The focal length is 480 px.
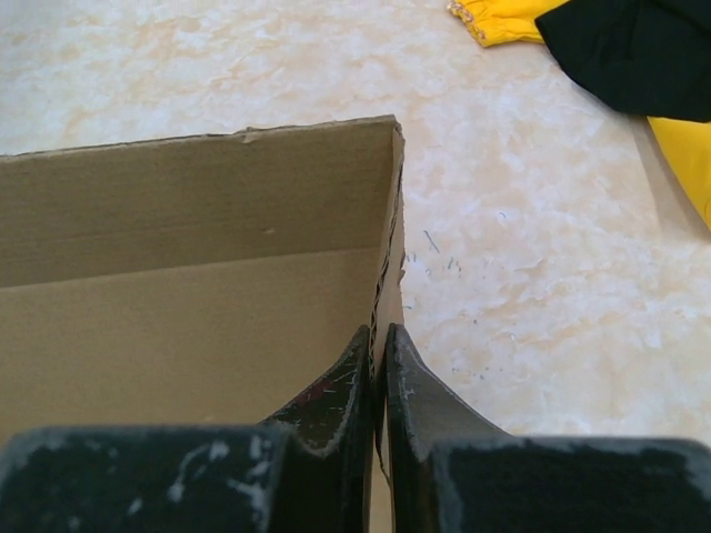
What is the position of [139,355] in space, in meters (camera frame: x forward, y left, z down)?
(0.196, 0.085, 0.035)

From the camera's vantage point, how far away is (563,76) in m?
0.461

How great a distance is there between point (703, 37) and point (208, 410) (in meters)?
0.509

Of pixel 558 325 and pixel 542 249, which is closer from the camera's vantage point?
pixel 558 325

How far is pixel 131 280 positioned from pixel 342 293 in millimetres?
74

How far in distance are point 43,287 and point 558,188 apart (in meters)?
0.377

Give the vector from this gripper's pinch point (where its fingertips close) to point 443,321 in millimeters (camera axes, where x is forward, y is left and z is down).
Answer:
(224, -61, 22)

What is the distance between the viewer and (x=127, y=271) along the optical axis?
0.173 metres

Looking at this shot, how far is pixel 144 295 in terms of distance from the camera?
0.179 m

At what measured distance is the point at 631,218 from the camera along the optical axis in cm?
38.7

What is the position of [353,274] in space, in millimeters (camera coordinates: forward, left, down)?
(173, 0, 3)

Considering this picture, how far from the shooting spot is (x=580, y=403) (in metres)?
0.331

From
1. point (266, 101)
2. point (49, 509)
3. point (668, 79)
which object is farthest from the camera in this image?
point (266, 101)

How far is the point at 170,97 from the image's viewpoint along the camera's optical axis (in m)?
0.516

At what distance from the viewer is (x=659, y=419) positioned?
0.319 meters

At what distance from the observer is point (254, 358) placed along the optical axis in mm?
198

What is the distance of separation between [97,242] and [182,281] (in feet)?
0.096

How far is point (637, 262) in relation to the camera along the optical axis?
370mm

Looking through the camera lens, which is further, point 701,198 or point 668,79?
point 668,79

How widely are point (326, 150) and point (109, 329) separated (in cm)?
11.2

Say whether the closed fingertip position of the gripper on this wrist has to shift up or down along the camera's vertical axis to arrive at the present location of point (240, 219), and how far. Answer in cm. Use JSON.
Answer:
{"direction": "up", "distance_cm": 3.7}

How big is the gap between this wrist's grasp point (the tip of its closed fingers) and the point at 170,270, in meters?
0.079

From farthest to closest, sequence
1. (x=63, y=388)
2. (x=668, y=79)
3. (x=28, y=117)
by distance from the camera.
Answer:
(x=28, y=117) → (x=668, y=79) → (x=63, y=388)

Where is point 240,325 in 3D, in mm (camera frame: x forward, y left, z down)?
(188, 44, 23)

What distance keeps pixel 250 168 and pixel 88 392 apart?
0.131 metres

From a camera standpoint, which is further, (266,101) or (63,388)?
(266,101)

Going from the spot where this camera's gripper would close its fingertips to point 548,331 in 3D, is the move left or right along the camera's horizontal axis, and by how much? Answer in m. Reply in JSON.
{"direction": "right", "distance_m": 0.140}
